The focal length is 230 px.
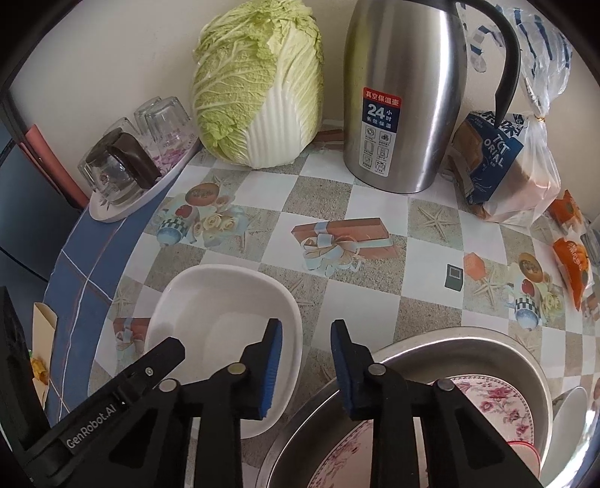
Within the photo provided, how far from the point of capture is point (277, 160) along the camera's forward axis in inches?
9.40

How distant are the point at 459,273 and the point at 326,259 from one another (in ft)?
0.44

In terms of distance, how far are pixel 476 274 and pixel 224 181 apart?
1.028ft

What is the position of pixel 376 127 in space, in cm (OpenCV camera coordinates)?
(6.8, -12.8, 17.9)

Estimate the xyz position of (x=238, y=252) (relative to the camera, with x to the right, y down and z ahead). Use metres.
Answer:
(-0.065, -0.012, 0.223)

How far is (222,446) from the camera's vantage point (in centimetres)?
4.4

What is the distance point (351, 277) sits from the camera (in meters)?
0.20

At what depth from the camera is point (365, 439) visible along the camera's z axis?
0.11m

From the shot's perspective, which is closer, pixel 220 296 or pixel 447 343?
pixel 447 343

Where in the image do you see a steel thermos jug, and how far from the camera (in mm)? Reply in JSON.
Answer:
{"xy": [405, 94], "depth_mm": 138}

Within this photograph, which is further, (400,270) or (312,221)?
(312,221)

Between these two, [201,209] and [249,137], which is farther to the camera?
[201,209]

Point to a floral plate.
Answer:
(498,405)

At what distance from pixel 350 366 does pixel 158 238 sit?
0.871ft

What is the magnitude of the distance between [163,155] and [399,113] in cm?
38.5

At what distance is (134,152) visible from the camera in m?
0.22

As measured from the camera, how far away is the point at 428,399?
2.54 inches

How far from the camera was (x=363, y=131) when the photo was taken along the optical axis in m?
0.20

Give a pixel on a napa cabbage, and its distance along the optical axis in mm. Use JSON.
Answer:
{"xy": [259, 82], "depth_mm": 147}

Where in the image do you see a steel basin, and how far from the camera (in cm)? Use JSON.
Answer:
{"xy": [487, 345], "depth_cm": 11.1}

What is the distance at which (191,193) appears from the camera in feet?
0.88
